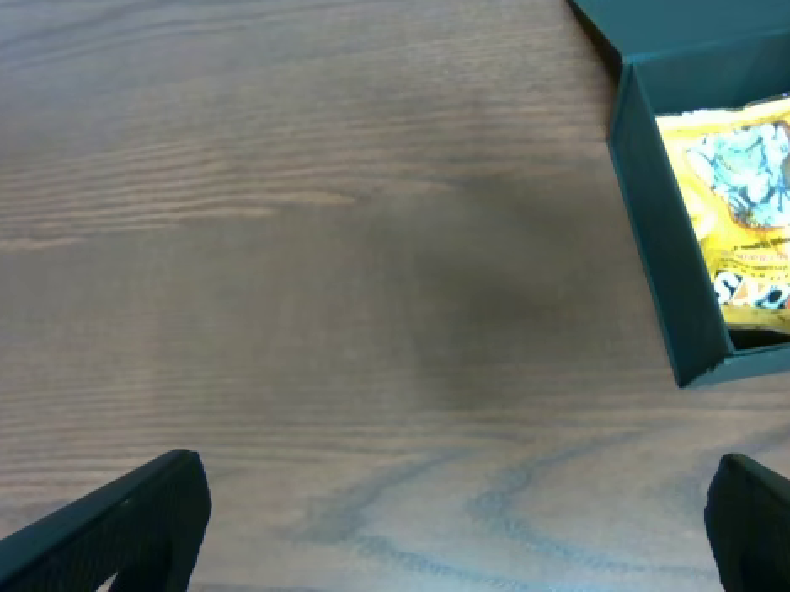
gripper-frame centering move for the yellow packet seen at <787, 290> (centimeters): right by 18.7 / down by 6.2
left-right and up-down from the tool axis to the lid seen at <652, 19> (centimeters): right by 12.7 / up by 7.5
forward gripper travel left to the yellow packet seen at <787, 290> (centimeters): 20.2
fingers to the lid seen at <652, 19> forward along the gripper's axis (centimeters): 31.6
